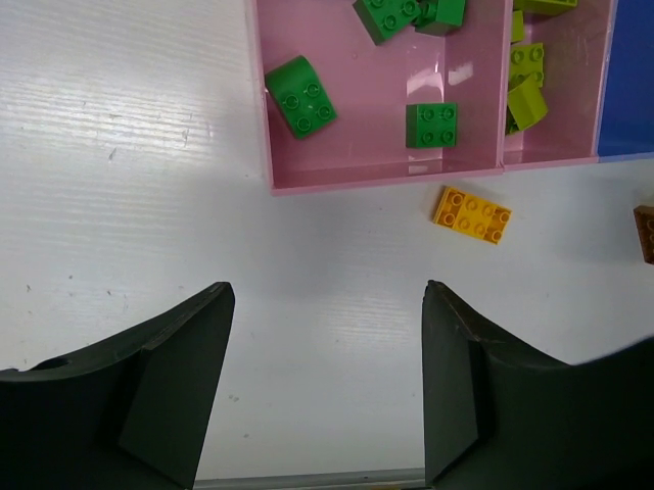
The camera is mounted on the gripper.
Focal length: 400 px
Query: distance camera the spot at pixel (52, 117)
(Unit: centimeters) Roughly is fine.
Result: About 26 centimeters from the camera.
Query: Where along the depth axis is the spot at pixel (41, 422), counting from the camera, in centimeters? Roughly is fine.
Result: About 5 centimeters from the camera.
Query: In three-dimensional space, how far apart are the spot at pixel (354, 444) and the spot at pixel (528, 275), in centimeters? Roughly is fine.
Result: Roughly 23 centimeters.
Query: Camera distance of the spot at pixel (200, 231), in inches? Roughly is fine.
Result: Roughly 12 inches.
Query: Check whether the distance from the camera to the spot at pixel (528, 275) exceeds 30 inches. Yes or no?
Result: No
